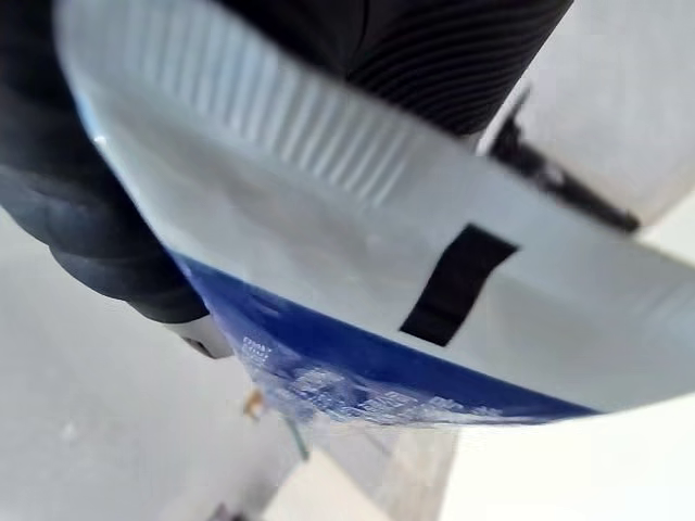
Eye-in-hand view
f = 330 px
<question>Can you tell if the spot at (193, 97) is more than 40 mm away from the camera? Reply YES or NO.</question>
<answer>NO</answer>
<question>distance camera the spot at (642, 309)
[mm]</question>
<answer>35 mm</answer>
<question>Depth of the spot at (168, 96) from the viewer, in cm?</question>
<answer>2.9 cm</answer>
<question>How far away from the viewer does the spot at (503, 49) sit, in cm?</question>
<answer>6.8 cm</answer>
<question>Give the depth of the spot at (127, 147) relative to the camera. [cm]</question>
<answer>3.3 cm</answer>
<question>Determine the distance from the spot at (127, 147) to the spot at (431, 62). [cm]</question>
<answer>6.1 cm</answer>
